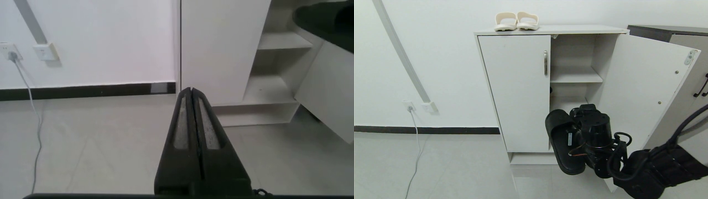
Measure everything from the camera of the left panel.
Q: How far from the camera would you say the cabinet seen at (221, 50) is?
A. 267 millimetres
B. 484 millimetres
A: B. 484 millimetres
Q: quick q: point (123, 133) farther from cam than point (219, 37)?
A. Yes
B. No
A: A. Yes
Q: I'd like to know the distance between the cabinet seen at (221, 50) and point (123, 133).
A. 53 millimetres
B. 223 millimetres
C. 109 millimetres
D. 457 millimetres
A: D. 457 millimetres
Q: What depth would a depth sensor at the camera report for point (321, 134)?
A. 441 millimetres
B. 686 millimetres
A: B. 686 millimetres
Q: Based on this photo, what's the distance between point (321, 134) and point (98, 50)?
A. 933 millimetres
B. 1985 millimetres
C. 640 millimetres
D. 1361 millimetres
A: A. 933 millimetres
Q: Please compute the straight-line distance between point (240, 95) and point (219, 37).
A. 228 millimetres
B. 147 millimetres
A: A. 228 millimetres
Q: Depth-wise, point (98, 50) or point (240, 95): which comes first?
A. point (98, 50)
B. point (240, 95)
A: B. point (240, 95)
